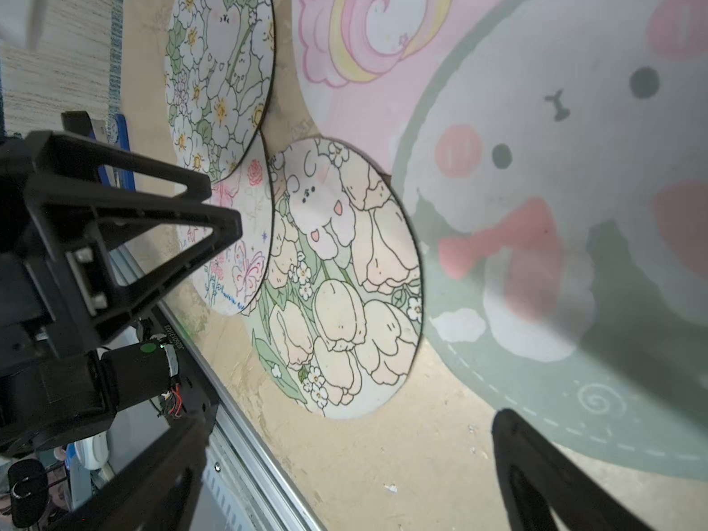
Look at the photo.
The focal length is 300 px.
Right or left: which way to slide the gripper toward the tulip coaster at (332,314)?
left
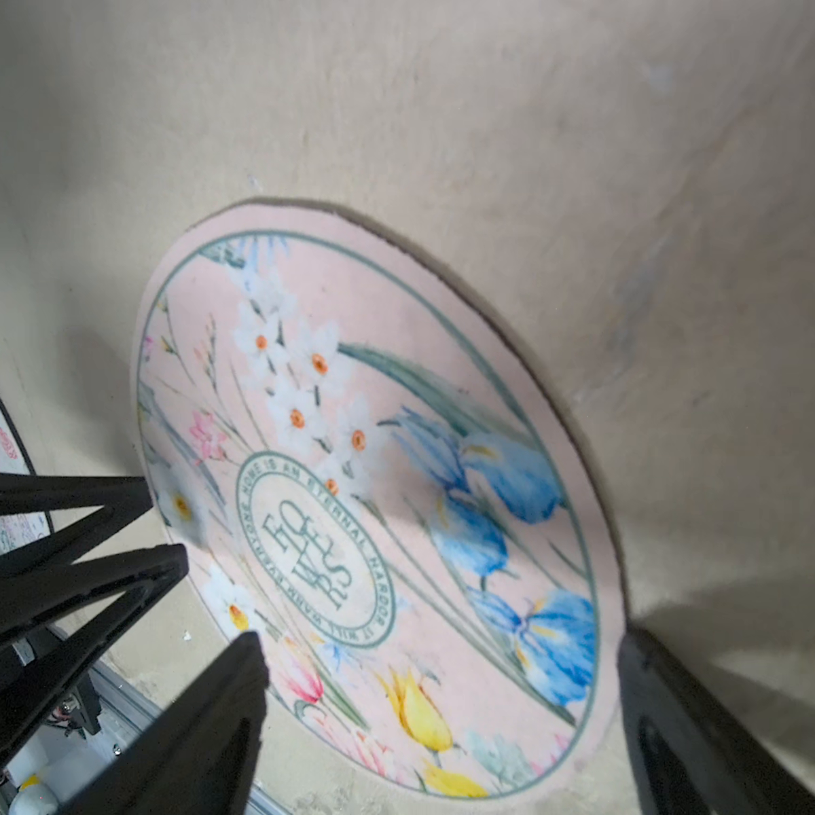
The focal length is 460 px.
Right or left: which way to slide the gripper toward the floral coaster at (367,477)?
left
